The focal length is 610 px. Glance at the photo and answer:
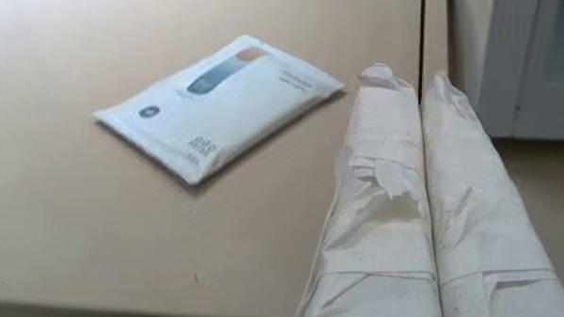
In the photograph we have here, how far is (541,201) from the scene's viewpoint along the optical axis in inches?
12.20

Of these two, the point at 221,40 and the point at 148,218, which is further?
the point at 221,40

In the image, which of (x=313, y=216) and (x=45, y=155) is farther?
(x=45, y=155)

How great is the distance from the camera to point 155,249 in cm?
31.4

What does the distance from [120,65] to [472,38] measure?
24.3 cm

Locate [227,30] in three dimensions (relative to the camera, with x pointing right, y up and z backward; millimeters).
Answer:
(-39, 96, -463)

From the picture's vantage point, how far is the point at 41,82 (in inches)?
17.01

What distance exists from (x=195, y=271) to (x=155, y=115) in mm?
121

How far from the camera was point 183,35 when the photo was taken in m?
0.463

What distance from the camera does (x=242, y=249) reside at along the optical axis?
30.8cm

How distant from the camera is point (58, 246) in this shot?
0.321 metres

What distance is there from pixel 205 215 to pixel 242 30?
0.184 m

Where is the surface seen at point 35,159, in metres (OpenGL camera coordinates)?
(-0.141, 0.000, -0.373)

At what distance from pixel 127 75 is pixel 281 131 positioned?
12.5 cm

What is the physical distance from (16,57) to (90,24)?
5.9 cm

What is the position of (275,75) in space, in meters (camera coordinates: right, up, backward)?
(-0.003, 0.054, -0.402)

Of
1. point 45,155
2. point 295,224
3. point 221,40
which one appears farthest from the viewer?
point 221,40

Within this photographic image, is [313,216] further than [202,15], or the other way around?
[202,15]

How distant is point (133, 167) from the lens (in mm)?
360

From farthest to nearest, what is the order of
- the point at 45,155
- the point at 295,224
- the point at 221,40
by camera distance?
the point at 221,40 > the point at 45,155 > the point at 295,224

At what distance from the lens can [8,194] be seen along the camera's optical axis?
35.3cm

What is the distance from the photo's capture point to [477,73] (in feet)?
1.041

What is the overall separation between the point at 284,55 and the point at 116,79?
11.4 centimetres
